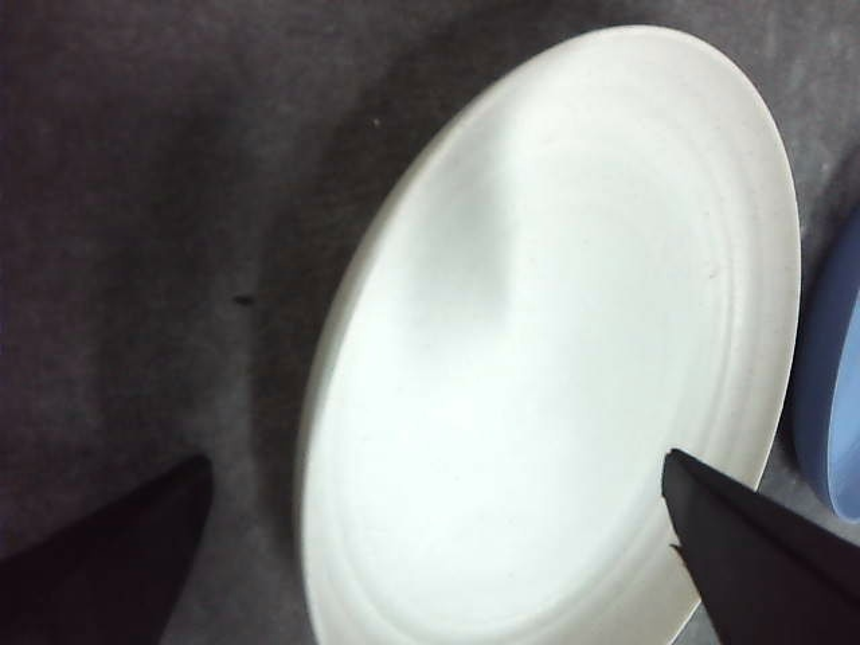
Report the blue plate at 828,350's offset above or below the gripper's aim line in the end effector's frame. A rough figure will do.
4cm down
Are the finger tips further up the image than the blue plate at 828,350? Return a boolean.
False
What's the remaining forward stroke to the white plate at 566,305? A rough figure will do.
7cm
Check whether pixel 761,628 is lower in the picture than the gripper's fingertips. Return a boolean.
True
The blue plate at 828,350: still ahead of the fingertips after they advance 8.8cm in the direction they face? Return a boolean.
True
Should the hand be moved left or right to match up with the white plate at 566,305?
Right
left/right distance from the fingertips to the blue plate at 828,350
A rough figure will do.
17cm to the right
